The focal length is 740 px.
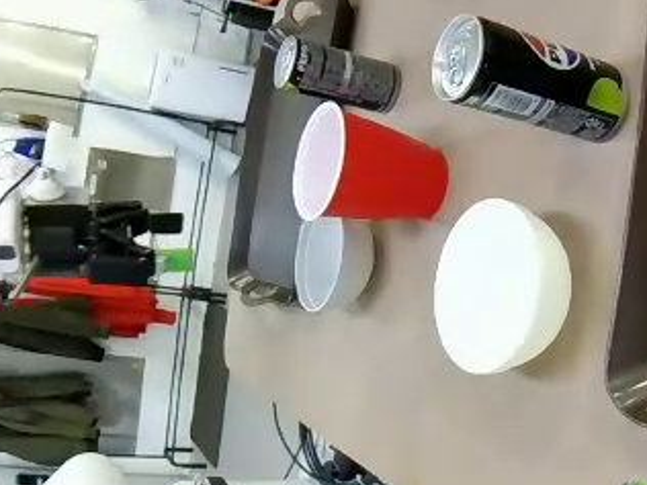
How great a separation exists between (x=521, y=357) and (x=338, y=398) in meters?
0.348

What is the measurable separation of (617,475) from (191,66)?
3.881 m

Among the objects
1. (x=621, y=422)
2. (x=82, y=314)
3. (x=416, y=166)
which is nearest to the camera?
(x=621, y=422)

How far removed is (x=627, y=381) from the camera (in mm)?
372

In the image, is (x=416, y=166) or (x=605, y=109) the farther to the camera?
(x=416, y=166)

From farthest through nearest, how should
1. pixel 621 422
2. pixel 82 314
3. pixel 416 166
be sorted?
pixel 82 314 > pixel 416 166 > pixel 621 422

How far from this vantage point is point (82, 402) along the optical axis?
3884 millimetres

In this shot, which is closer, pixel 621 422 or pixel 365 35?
pixel 621 422

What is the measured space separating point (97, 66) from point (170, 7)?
528 mm

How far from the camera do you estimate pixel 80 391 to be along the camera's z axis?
3886 mm

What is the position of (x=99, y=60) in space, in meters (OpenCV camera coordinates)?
(-1.226, -0.993, 3.855)

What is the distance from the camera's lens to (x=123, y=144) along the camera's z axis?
12.923ft

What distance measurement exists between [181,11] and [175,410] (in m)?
2.246

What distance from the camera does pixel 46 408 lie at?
375.7 cm

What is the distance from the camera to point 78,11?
3.790 m

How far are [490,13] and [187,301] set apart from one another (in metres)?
3.697

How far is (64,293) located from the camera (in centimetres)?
374.4

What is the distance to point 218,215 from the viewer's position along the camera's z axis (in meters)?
4.157

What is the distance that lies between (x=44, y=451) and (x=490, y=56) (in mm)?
3889

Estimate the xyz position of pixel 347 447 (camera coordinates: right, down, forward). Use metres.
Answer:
(0.021, 0.203, 0.720)

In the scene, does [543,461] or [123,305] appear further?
[123,305]

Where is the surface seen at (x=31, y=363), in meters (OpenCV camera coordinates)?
(-1.598, 0.630, 3.811)

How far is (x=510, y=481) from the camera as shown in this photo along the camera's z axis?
1.585 ft
